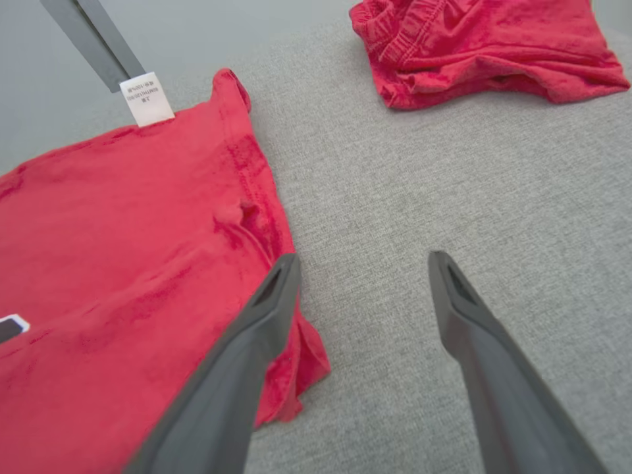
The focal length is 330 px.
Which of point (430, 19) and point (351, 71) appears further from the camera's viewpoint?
point (351, 71)

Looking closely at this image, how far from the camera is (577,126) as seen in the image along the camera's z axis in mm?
166

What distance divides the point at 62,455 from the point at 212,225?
11.4 centimetres

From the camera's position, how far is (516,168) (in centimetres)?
15.9

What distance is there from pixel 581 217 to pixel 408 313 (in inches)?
3.65

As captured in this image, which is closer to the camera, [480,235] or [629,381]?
[629,381]

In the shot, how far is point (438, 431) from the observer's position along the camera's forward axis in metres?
0.11

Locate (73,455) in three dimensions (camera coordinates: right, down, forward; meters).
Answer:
(-0.095, 0.086, 0.133)

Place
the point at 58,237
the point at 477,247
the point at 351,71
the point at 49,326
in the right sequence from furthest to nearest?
1. the point at 351,71
2. the point at 58,237
3. the point at 49,326
4. the point at 477,247

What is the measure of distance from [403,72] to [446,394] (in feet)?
0.64

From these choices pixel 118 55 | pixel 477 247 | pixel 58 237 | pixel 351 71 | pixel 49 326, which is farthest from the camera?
pixel 118 55

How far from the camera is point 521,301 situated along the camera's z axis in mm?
124

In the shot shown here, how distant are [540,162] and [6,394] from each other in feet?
0.91

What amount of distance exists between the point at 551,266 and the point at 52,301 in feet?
0.80

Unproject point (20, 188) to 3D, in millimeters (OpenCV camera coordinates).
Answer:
(-209, -34, 245)

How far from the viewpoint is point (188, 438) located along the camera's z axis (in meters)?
0.06

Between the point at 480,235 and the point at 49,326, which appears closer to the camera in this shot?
the point at 480,235

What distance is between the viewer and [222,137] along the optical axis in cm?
21.8

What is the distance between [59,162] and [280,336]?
247 millimetres

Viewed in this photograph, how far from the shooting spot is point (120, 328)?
0.16 metres

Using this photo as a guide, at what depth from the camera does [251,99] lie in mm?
255

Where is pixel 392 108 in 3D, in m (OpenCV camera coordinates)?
(0.050, -0.084, 0.208)

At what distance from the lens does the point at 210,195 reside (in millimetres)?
198
